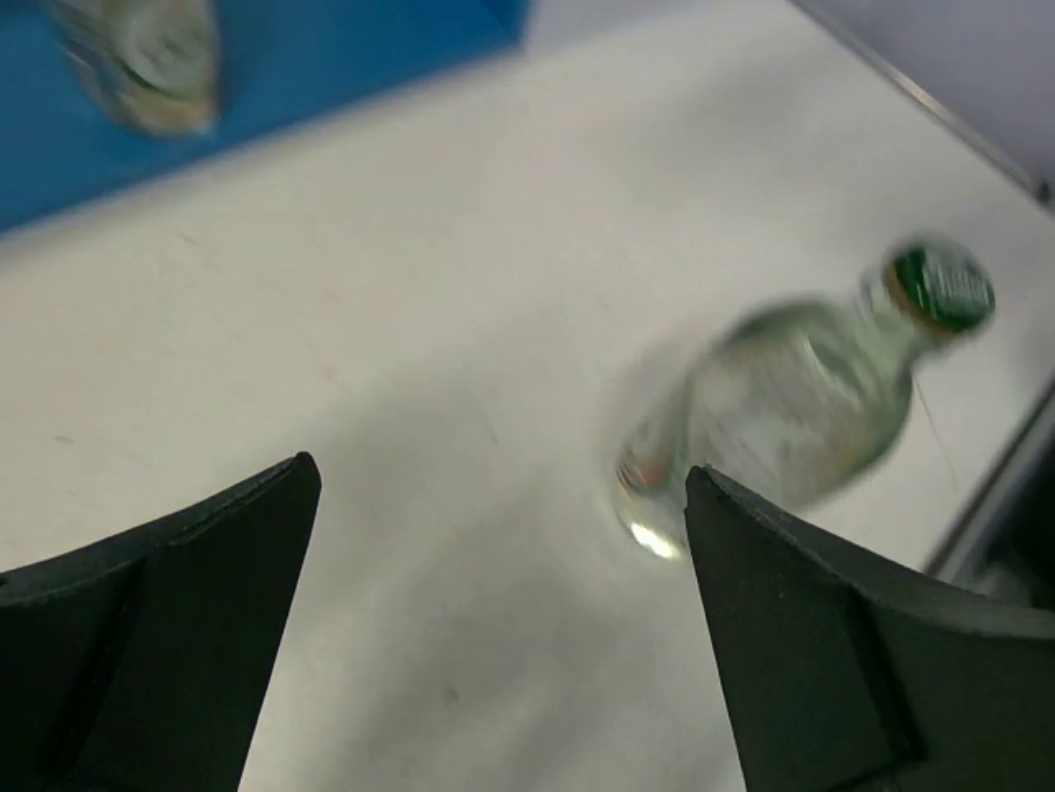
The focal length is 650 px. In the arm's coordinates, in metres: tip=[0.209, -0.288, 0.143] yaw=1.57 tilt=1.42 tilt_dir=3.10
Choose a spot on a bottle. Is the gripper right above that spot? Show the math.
Bottle: at (797, 403)
Going straight down, the gripper lands at: (433, 604)
Error right in the image: about 0.089 m
Error up in the image: about 0.036 m
Image right, in the arm's axes = (cos(yaw), sin(yaw)) = (cos(1.57), sin(1.57)) = (0.001, 1.000)
Image up, in the arm's axes = (-sin(yaw), cos(yaw)) = (-1.000, 0.001)
Move = error right * image right + error up * image up = 0.089 * (0.001, 1.000) + 0.036 * (-1.000, 0.001) = (-0.036, 0.089) m
New position = tip + move = (0.209, -0.288) + (-0.036, 0.089) = (0.173, -0.199) m
Length of the move = sqrt((-0.036)^2 + 0.089^2) = 0.096 m
Lined up (within 0.02 m)? 0.096 >= 0.02, so no
